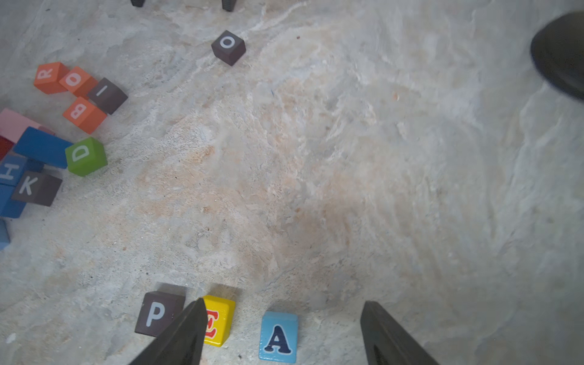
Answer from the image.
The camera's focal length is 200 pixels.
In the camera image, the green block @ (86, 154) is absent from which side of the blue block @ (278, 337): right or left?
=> Right.
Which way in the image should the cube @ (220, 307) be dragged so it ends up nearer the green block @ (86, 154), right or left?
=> Left.
